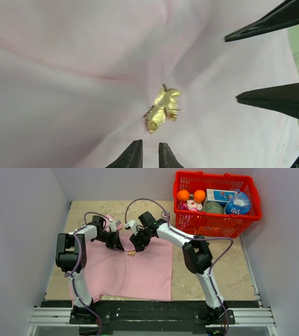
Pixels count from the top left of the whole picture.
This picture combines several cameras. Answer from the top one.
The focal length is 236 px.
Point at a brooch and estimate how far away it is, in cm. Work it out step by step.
Pixel: (162, 107)
Edge pixels: (151, 133), (177, 89)
Span in pixels = √((177 − 151)² + (133 − 89)²) = 51 px
True span ≈ 4.8 cm
Distance from the camera = focal length × true span / span in pixels = 236 × 4.8 / 51 = 22.2 cm
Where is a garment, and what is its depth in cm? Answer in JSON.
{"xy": [57, 51], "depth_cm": 15.6}
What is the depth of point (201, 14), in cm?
22.6
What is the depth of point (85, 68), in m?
0.17
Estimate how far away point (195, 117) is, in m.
0.25
